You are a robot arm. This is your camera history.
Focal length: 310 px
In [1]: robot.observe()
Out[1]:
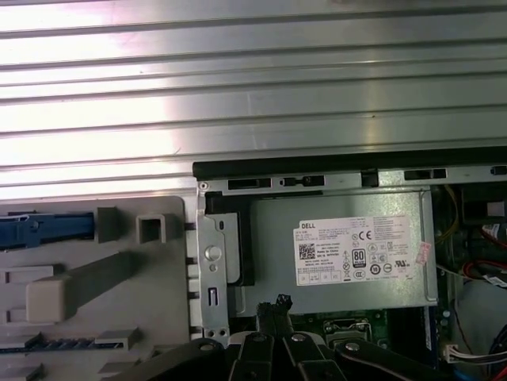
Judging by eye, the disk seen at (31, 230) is 23.2 centimetres from the camera.
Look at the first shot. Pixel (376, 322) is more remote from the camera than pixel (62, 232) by 7.1 centimetres.
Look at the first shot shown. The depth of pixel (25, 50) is 37.0 centimetres.
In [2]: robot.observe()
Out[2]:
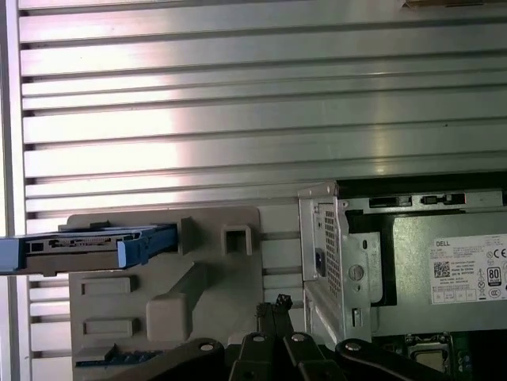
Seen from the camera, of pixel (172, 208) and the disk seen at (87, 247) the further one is pixel (172, 208).
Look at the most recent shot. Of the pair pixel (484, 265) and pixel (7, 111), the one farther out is pixel (7, 111).
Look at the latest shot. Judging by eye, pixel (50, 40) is 36.7 centimetres from the camera.
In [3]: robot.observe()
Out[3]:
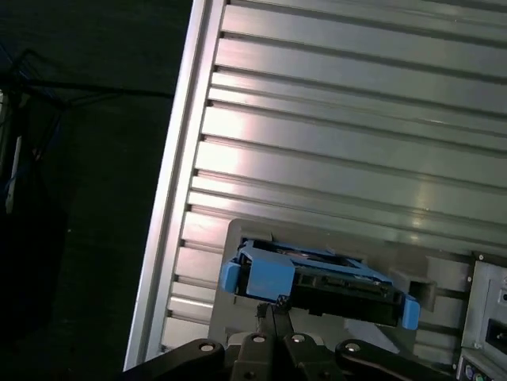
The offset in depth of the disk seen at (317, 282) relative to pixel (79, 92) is -97.6 centimetres.
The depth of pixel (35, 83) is 91.0 centimetres.
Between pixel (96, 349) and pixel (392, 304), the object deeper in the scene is pixel (96, 349).
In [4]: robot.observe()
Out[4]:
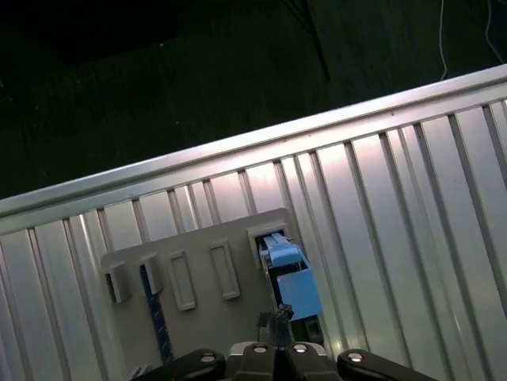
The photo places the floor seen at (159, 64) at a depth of 116.6 centimetres.
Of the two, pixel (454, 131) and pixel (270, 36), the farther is pixel (270, 36).
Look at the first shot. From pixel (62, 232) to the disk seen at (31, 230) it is 3.9 centimetres.
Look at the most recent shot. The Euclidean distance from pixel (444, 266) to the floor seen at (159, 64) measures 115.0 centimetres.
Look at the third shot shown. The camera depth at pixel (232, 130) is 35.1 centimetres.
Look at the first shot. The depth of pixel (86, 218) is 31.1 centimetres.
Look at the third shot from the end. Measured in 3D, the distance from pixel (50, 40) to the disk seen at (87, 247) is 30.1 centimetres.
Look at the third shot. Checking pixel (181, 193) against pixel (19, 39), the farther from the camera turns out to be pixel (19, 39).
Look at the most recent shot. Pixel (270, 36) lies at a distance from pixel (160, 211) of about 105.3 centimetres.
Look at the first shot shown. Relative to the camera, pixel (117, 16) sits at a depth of 37.0 centimetres.
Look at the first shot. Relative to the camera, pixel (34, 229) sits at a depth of 23.4 centimetres.
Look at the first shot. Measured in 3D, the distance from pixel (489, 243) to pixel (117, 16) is 48.3 centimetres.
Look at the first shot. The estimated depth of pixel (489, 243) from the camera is 31.7 centimetres.
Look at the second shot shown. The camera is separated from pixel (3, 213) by 35.9 centimetres.
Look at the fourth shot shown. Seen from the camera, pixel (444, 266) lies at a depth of 33.7 centimetres.
